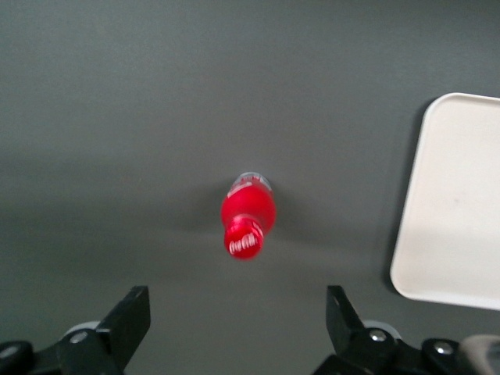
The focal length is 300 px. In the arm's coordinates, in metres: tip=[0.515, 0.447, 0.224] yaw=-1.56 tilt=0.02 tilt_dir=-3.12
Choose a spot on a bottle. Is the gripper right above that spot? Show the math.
Bottle: pixel (248, 208)
Where the gripper would land: (240, 245)
Error right in the image ≈ 0.005 m
Error up in the image ≈ 0.019 m
Image right, in the arm's axes = (cos(yaw), sin(yaw)) = (cos(-1.56), sin(-1.56)) = (0.011, -1.000)
Image up, in the arm's axes = (-sin(yaw), cos(yaw)) = (1.000, 0.011)
Move = error right * image right + error up * image up = 0.005 * (0.011, -1.000) + 0.019 * (1.000, 0.011) = (0.019, -0.005) m
Goal = tip + move = (0.515, 0.447) + (0.019, -0.005) = (0.534, 0.442) m
Length of the move = sqrt(0.019^2 + (-0.005)^2) = 0.01965 m
Lined up (within 0.02 m)? 0.01965 < 0.02, so yes
